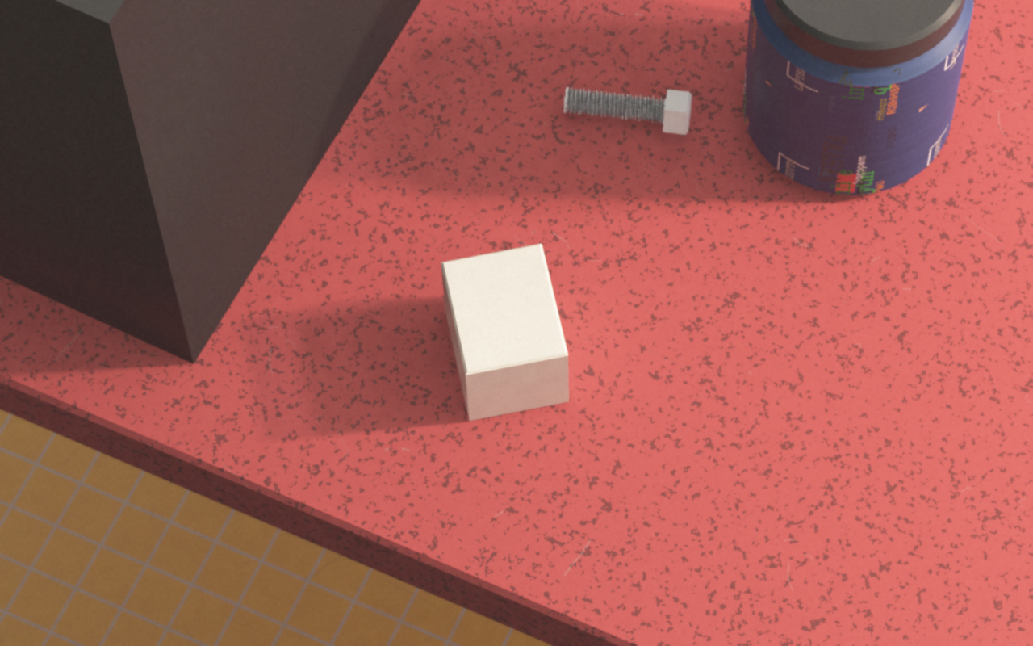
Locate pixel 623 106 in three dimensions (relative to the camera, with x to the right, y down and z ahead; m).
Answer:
(0.040, -0.080, 1.154)

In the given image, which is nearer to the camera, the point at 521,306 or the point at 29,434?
the point at 521,306

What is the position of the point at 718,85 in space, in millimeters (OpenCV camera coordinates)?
(76, -89, 1170)

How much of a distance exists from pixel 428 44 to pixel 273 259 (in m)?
0.11

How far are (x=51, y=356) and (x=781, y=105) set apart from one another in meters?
0.28

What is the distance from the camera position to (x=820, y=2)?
42.02 inches

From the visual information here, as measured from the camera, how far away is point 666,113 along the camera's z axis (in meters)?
1.15

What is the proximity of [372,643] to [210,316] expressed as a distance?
0.77 metres

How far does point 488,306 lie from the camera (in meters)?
1.09

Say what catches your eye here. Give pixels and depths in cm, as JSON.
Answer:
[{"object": "block", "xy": [505, 332], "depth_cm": 108.1}]

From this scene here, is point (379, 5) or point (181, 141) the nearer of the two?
point (181, 141)

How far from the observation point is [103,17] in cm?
92.7

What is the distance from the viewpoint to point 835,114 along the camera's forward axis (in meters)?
1.09

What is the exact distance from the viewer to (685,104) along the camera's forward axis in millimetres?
1148

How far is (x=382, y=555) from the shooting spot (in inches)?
43.13

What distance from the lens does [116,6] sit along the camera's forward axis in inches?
36.55

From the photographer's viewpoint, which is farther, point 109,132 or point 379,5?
point 379,5

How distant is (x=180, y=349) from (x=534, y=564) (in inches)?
5.92
